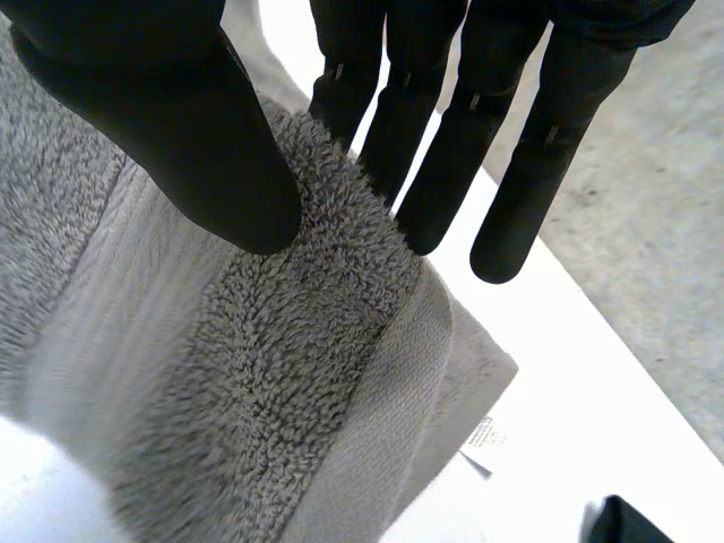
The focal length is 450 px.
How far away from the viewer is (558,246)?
1.750ft

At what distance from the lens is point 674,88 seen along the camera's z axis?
1.428ft

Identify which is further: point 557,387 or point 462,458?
point 557,387

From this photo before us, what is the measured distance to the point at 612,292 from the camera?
1.643 feet

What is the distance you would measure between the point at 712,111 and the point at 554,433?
351 mm

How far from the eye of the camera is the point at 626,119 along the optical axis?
46.7 cm

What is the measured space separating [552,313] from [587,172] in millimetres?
187

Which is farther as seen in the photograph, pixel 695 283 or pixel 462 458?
pixel 695 283

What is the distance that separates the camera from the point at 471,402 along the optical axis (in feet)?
0.859

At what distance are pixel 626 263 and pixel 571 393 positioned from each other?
0.216 metres

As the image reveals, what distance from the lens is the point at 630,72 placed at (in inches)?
18.06

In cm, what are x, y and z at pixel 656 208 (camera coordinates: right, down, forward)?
(31.2, -6.2, 46.1)

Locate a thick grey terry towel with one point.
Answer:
[261,407]

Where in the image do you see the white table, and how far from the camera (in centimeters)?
(553, 350), 37.4 centimeters

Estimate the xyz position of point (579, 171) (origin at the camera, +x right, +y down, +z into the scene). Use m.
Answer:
(0.253, -0.110, 0.505)

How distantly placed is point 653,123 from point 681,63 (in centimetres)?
5.7

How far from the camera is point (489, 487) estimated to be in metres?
0.234

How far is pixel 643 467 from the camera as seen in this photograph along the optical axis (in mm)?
345

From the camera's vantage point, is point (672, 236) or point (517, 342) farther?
point (672, 236)

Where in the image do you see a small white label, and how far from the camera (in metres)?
(488,437), 0.255 metres
